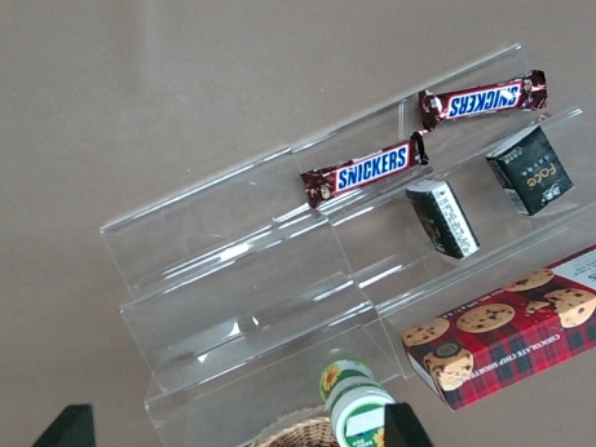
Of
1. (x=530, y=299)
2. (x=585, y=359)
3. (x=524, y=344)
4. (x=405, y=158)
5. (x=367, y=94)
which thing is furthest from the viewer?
(x=585, y=359)

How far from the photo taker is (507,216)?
60.1 cm

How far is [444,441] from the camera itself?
0.630 m

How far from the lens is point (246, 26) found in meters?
0.558

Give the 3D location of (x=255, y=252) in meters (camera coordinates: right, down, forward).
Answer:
(-0.048, 0.033, 0.576)

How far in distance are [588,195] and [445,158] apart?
15.6 cm

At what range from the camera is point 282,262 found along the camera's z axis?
0.584 meters

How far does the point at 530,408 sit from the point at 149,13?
2.080 ft

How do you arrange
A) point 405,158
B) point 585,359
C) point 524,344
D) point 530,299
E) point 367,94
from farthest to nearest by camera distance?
point 585,359 > point 367,94 > point 405,158 > point 530,299 > point 524,344

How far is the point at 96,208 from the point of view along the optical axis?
559 millimetres

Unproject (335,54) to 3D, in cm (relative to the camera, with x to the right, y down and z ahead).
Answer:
(4.1, -18.6, 57.1)

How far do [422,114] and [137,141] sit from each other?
31.1 centimetres

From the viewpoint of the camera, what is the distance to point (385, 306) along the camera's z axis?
581mm

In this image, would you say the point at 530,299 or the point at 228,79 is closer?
the point at 530,299

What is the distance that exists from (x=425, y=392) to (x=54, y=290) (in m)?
0.451

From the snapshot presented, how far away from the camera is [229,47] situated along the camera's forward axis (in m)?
0.558

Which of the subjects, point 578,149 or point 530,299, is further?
point 578,149

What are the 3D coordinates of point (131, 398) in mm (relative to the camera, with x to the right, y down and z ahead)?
(-194, 204, 588)

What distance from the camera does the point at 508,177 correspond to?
0.497m

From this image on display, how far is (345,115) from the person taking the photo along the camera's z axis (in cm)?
57.6

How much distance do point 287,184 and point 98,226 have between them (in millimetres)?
215

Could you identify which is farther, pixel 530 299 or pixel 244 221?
pixel 244 221

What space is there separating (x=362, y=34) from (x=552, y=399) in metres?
0.489
